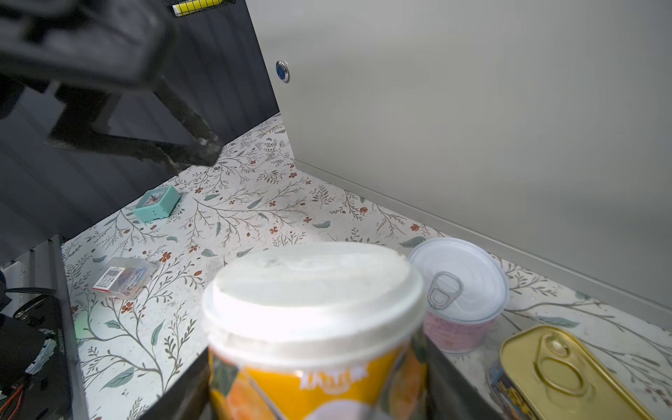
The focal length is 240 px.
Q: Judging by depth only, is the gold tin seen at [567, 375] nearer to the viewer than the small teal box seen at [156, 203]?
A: Yes.
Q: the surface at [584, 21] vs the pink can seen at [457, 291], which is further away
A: The pink can seen at [457, 291].
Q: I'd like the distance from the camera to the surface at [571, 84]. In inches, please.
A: 6.0 in.
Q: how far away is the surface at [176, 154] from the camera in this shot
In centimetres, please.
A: 13.1 cm.
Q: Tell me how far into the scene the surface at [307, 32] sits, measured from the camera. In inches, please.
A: 10.8 in.
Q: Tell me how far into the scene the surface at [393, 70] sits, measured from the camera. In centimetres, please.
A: 22.8 cm.
